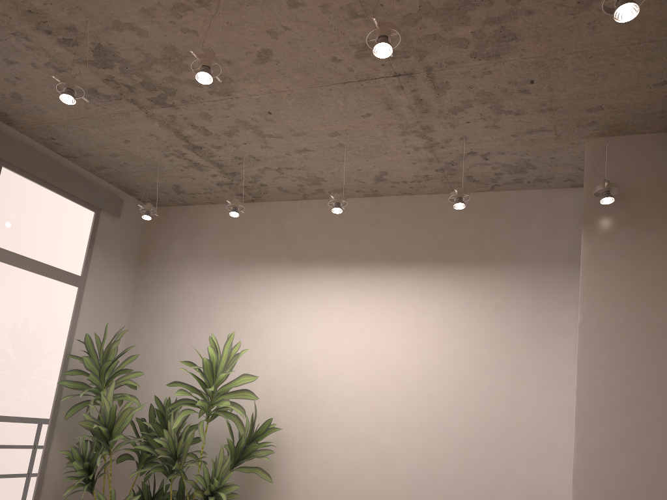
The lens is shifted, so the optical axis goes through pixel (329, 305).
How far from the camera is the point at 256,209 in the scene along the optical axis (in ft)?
17.1

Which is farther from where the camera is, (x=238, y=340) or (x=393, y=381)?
(x=238, y=340)

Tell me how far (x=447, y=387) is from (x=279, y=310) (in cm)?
156

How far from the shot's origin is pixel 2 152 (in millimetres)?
4226

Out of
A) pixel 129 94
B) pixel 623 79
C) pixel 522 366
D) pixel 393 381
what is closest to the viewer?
pixel 623 79

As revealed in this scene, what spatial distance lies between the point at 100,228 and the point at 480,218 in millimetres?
3295

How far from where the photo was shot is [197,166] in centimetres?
461

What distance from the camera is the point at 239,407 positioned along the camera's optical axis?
426cm

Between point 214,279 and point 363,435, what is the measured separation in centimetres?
199

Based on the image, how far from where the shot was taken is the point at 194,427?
4510 mm

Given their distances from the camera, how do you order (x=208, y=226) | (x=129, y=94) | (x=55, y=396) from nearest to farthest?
1. (x=129, y=94)
2. (x=55, y=396)
3. (x=208, y=226)

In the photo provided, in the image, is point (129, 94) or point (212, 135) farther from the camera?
point (212, 135)

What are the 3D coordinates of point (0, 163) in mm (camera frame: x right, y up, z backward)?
(-2429, 1055, -4246)

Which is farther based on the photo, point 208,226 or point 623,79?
point 208,226

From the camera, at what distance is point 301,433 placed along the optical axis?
14.9 feet

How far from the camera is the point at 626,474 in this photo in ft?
9.83

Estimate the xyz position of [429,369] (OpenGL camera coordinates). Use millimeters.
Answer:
(742, -471, -4254)

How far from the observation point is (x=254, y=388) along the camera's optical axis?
4797 millimetres

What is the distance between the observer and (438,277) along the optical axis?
4.39 m

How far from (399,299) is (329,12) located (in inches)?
90.3

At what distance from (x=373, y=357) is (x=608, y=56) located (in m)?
2.54

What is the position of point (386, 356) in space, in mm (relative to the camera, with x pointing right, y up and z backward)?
(439, -389, -4410)

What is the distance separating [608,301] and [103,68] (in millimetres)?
3207
